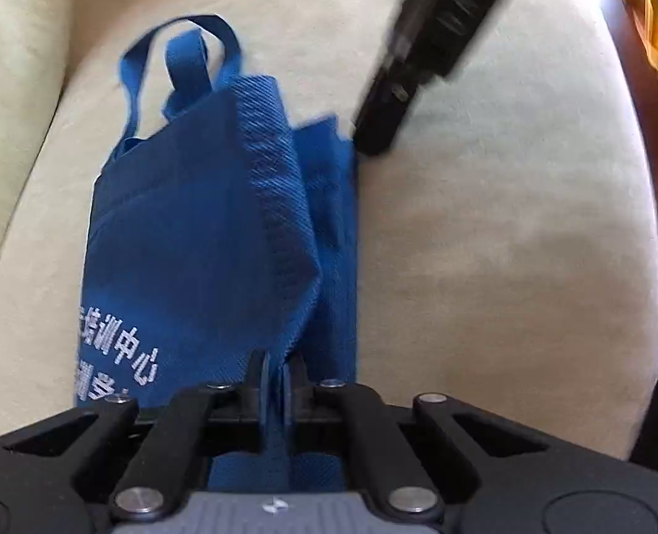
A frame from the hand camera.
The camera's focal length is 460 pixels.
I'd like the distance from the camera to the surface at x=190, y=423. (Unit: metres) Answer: about 0.082 metres
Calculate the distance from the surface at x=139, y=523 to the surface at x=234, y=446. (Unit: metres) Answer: about 0.041 metres
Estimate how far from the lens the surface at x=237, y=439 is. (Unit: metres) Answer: about 0.093 metres
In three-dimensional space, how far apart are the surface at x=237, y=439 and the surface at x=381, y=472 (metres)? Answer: about 0.037 metres
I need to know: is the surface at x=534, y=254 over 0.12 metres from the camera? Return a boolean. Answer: true
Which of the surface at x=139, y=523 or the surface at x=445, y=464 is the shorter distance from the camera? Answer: the surface at x=139, y=523
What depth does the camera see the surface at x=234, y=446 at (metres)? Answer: about 0.094 metres
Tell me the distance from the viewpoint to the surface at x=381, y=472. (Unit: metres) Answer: about 0.069 metres
